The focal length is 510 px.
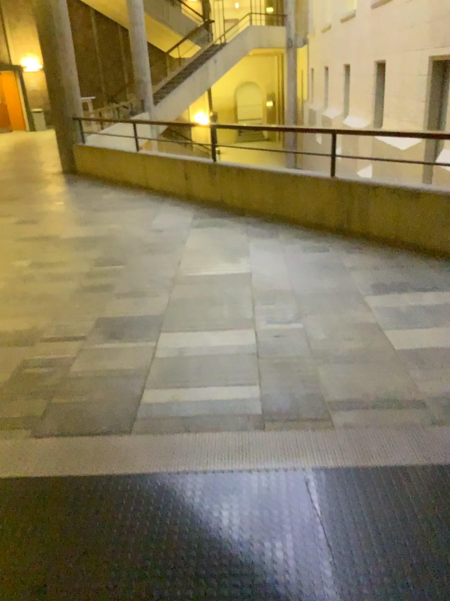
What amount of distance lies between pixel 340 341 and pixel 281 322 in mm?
406

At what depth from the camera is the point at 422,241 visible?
4.18 m

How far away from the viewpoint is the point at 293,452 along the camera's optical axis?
2.06 meters

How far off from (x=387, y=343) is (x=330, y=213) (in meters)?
2.30

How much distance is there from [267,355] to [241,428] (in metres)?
0.63

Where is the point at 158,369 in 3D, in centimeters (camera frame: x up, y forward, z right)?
(-37, 271, -36)

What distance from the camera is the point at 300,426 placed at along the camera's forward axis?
7.27ft

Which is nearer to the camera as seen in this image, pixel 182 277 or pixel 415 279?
pixel 415 279

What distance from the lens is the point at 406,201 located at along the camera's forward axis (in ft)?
13.9

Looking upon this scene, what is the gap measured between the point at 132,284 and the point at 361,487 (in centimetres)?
244

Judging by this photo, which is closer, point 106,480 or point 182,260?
point 106,480

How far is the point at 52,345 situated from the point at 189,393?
1.02 m

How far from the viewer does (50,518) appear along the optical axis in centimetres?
179

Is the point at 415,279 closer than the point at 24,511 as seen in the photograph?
No

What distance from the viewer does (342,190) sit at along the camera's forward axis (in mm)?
4733

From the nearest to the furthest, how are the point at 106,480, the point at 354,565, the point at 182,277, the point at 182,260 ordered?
the point at 354,565 < the point at 106,480 < the point at 182,277 < the point at 182,260

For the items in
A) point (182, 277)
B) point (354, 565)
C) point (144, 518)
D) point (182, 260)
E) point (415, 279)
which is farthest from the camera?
point (182, 260)

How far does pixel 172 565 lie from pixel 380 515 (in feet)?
2.32

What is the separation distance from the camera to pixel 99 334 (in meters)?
3.12

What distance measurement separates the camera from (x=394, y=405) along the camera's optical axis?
2.31 m

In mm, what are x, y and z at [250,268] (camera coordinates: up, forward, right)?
(257, 3998, 203)

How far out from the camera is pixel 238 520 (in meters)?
1.73

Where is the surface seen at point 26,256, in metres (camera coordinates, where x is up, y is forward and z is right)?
(0.40, 4.58, -1.80)
